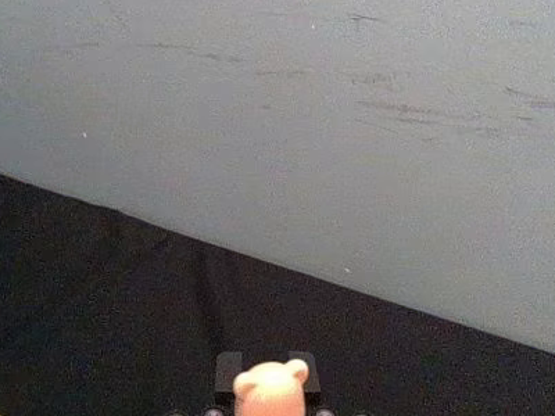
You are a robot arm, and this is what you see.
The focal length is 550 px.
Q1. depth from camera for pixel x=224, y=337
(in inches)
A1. I'd say 15.8 inches.

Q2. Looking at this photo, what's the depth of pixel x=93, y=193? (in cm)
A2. Maybe 57.1 centimeters.

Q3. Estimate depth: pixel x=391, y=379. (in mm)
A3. Somewhere near 377 millimeters.

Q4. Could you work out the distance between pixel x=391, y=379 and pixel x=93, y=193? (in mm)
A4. Just about 360 millimeters.

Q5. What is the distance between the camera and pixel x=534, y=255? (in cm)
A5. Around 40.0 centimeters.

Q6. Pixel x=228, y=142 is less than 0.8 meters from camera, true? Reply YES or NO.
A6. YES.

